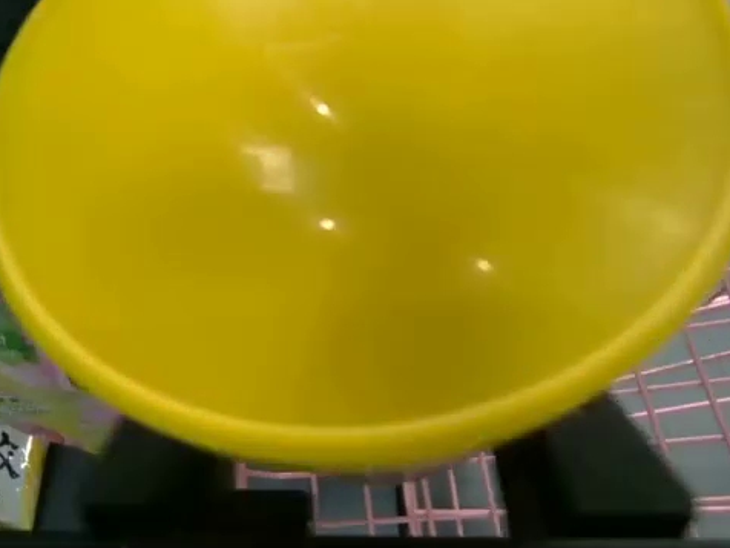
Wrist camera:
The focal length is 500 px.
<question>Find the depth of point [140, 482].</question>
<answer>70mm</answer>
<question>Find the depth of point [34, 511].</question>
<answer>352mm</answer>
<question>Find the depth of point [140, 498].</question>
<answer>68mm</answer>
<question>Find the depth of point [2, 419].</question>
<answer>294mm</answer>
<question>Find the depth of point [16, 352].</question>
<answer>199mm</answer>
